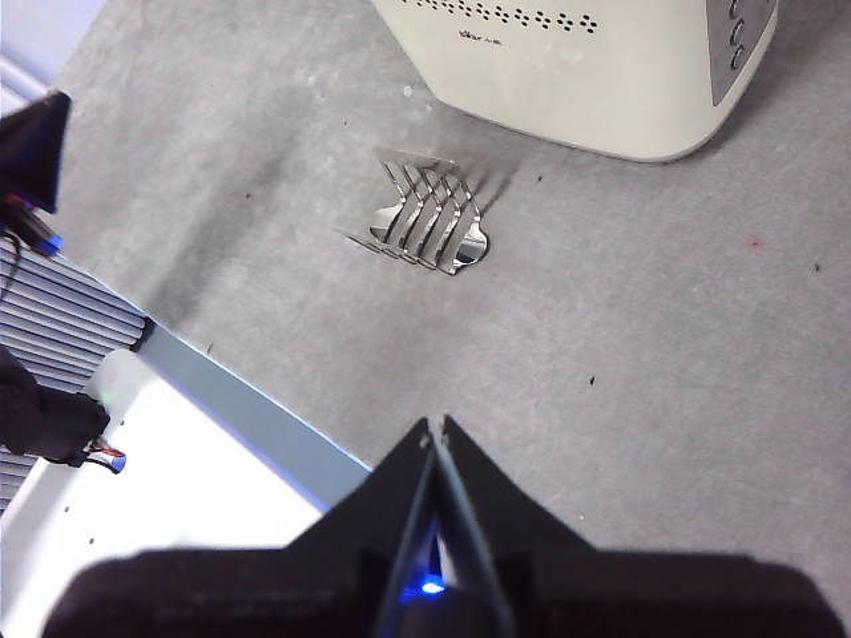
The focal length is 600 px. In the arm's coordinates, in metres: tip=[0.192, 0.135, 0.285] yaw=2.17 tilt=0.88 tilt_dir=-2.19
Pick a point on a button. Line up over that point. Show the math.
Button: at (737, 33)
Where the gripper would land: (612, 553)
Error right in the picture ~ 0.113 m
Error up in the picture ~ 0.266 m
Picture right, in the arm's axes = (cos(yaw), sin(yaw)) = (cos(2.17), sin(2.17)) = (-0.564, 0.826)
Picture up, in the arm's axes = (-sin(yaw), cos(yaw)) = (-0.826, -0.564)
Move = error right * picture right + error up * picture up = 0.113 * (-0.564, 0.826) + 0.266 * (-0.826, -0.564) = (-0.283, -0.057) m
New position = tip + move = (0.192, 0.135) + (-0.283, -0.057) = (-0.091, 0.078) m
Distance to move = sqrt((-0.283)**2 + (-0.057)**2) = 0.289 m
Already lined up (within 0.02 m)? 0.289 >= 0.02, so no
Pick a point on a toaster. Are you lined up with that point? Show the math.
Toaster: at (625, 79)
Where the gripper would land: (612, 553)
Error right in the picture ~ 0.051 m
Error up in the picture ~ 0.243 m
Picture right, in the arm's axes = (cos(yaw), sin(yaw)) = (cos(2.17), sin(2.17)) = (-0.564, 0.826)
Picture up, in the arm's axes = (-sin(yaw), cos(yaw)) = (-0.826, -0.564)
Move = error right * picture right + error up * picture up = 0.051 * (-0.564, 0.826) + 0.243 * (-0.826, -0.564) = (-0.229, -0.095) m
New position = tip + move = (0.192, 0.135) + (-0.229, -0.095) = (-0.037, 0.040) m
Distance to move = sqrt((-0.229)**2 + (-0.095)**2) = 0.248 m
Lined up (within 0.02 m)? 0.248 >= 0.02, so no
